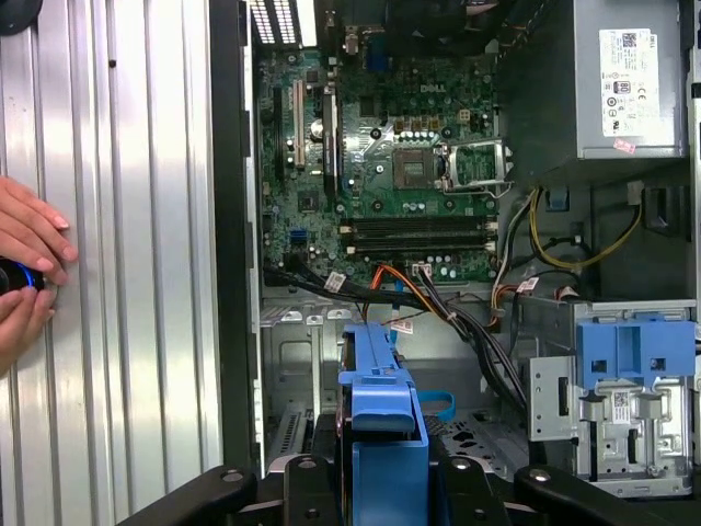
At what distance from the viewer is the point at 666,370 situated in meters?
0.305

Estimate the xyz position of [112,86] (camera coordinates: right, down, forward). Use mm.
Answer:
(-256, -199, 465)

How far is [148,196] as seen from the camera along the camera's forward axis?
46.6cm

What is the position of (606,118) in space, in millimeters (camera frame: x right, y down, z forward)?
(188, -110, 314)

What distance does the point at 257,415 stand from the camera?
11.83 inches

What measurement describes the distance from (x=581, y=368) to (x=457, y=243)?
18.0 centimetres

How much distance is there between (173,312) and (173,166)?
159 mm

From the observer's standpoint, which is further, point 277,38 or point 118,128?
point 118,128

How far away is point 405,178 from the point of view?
1.483 feet

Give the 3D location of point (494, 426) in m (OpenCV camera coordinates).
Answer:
(0.151, 0.163, 0.448)

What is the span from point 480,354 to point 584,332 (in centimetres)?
9.2

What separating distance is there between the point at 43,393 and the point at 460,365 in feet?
1.487

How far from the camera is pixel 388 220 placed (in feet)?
1.472

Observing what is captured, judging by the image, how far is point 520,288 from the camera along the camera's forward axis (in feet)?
1.295

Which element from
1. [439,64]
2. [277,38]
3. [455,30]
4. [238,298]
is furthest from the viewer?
[439,64]

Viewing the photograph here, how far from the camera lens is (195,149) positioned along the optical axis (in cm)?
46.7

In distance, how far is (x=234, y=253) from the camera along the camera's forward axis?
29.3 cm

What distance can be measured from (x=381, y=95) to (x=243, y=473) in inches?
16.60

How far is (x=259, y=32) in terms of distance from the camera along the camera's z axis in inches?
16.20

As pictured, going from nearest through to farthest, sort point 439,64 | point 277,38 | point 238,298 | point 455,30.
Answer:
point 238,298, point 455,30, point 277,38, point 439,64

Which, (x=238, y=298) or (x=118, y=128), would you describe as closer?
(x=238, y=298)

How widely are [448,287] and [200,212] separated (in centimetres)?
27.7

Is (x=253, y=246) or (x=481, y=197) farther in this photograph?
(x=481, y=197)
